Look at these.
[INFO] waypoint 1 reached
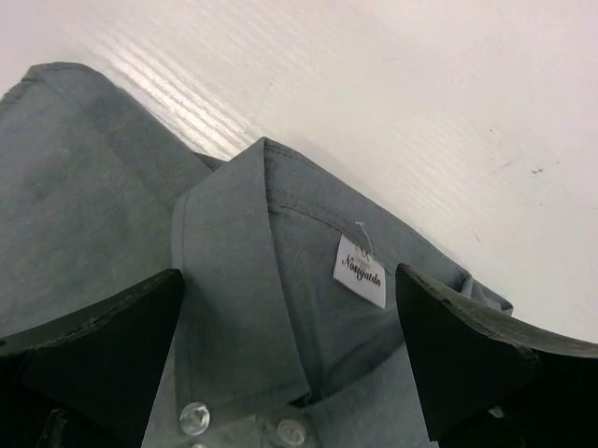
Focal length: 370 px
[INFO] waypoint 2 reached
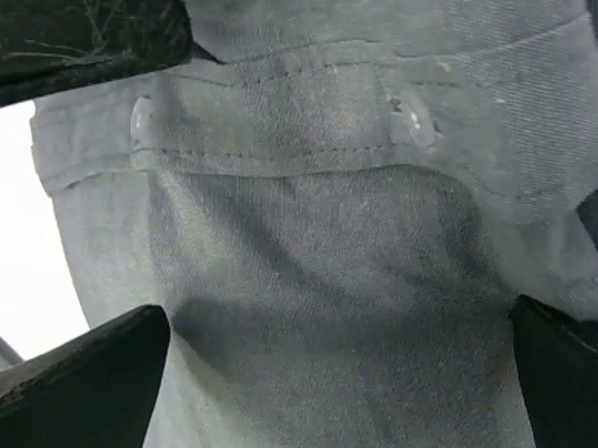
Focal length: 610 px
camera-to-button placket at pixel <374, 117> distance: 12.4 centimeters.
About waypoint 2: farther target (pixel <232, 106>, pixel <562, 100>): Pixel <232, 106>.
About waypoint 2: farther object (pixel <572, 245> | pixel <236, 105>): Pixel <236, 105>.
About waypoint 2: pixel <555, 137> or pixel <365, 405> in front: Pixel <555, 137>.
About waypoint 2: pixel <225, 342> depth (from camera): 16.1 centimeters.
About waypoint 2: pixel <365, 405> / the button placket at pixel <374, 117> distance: 7.2 centimeters.
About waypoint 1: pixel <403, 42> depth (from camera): 19.3 centimeters.
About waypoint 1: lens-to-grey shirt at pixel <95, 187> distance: 16.4 centimeters.
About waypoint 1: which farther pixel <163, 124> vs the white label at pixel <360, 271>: Pixel <163, 124>.
